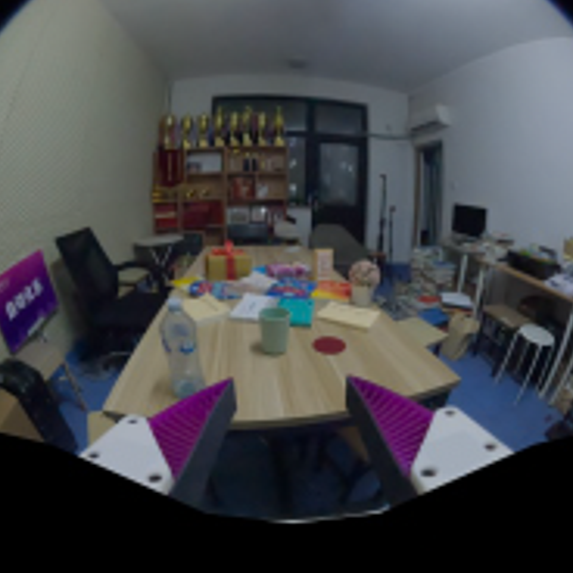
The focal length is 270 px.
Question: Estimate depth: the pale cup at <272, 328>. Round it. Reply in plain English.
Answer: The pale cup at <272, 328> sits 0.7 meters from the camera.

Question: Estimate depth: the spot at <425, 253>. Round it. Reply in plain English.
Answer: The spot at <425, 253> sits 2.6 meters from the camera.

Question: Estimate depth: the spot at <344, 474>. Round it. Reply in plain English.
Answer: The spot at <344, 474> sits 1.0 meters from the camera.

Question: Estimate depth: the spot at <160, 172>. Round it. Reply in plain English.
Answer: The spot at <160, 172> sits 3.2 meters from the camera.

Question: Estimate depth: the spot at <418, 415>. Round it. Reply in plain English.
Answer: The spot at <418, 415> sits 0.1 meters from the camera.

